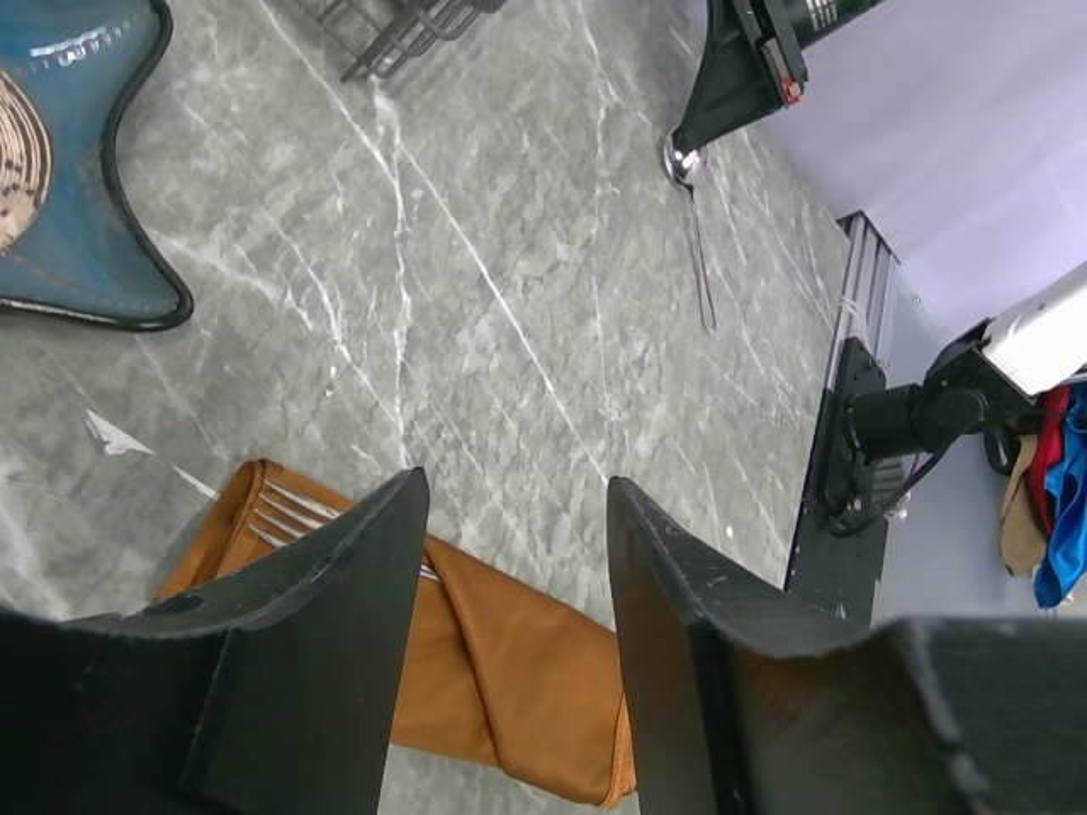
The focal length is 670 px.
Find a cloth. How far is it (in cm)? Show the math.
Location: (1025, 542)
Opposite edges: (1024, 437), (1024, 574)
Span in pixels = 574 - 437 = 137 px
Actual span ≈ 17.3 cm
Distance from the camera = focal length * actual span / span in pixels = 670 * 17.3 / 137 = 84.6 cm
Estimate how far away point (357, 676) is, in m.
0.097
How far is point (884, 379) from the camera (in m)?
0.677
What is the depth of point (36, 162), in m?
0.253
